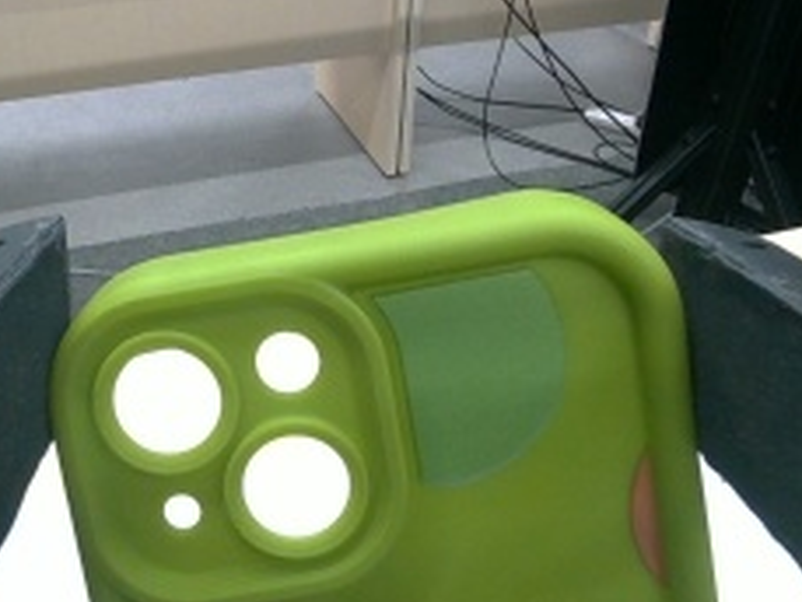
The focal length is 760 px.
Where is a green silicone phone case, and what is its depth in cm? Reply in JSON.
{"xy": [481, 313], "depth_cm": 8.7}
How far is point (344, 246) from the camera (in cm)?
8.7
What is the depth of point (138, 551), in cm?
8.9
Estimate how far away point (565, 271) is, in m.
0.09
